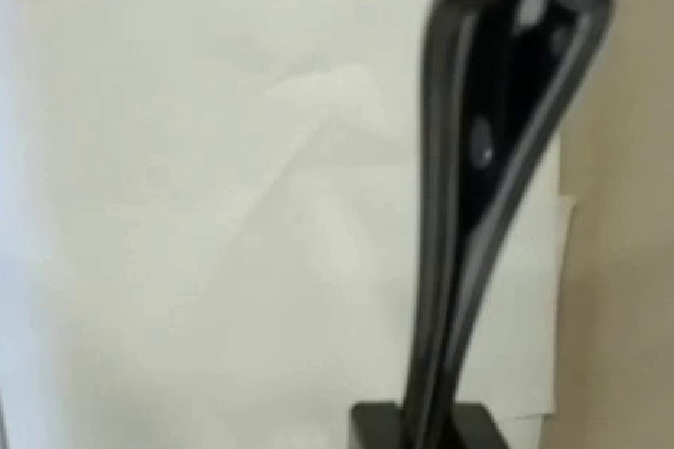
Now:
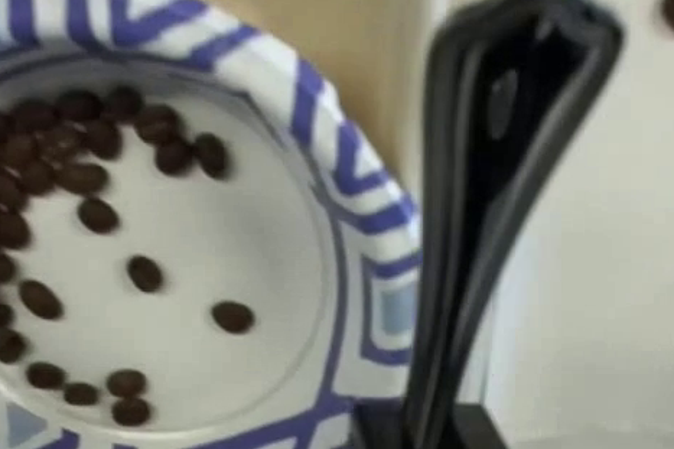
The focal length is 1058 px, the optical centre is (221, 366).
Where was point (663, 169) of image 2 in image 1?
[173, 83]
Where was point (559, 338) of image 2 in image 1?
[109, 347]
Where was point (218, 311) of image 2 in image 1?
out of view
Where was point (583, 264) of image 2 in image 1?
[110, 234]
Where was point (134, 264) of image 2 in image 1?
out of view
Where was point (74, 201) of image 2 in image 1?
out of view
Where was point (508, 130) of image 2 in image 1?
moved
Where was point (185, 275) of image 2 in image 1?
out of view
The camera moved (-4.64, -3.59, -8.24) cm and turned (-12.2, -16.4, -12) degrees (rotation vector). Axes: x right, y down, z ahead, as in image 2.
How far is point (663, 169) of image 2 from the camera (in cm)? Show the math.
Match in image 1: (173, 83)
Lens distortion: small
Corrected for the turn = (173, 83) rotated by (12.2, 16.4, 12) degrees = (584, -164)
Shift in y = -164 − 169 = -333 px
Pixels from centre = -164 − 366 = -530 px
Depth = (focal length × move down − pixels from centre × move ahead) / shift = (1058 × (-3.59) − (-530) × (-8.24)) / (-333) = (-3798.22 − 4367.2) / (-333) = -8165.42 / (-333) = 24.5 cm
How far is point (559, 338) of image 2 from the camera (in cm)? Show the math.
Match in image 1: (109, 347)
Lens distortion: small
Corrected for the turn = (109, 347) rotated by (12.2, 16.4, 12) degrees = (446, 124)
Shift in y = 124 − 338 = -214 px
Pixels from centre = 124 − 366 = -242 px
Depth = (focal length × move down − pixels from centre × move ahead) / shift = (1058 × (-3.59) − (-242) × (-8.24)) / (-214) = (-3798.22 − 1994.08) / (-214) = -5792.3 / (-214) = 27.1 cm
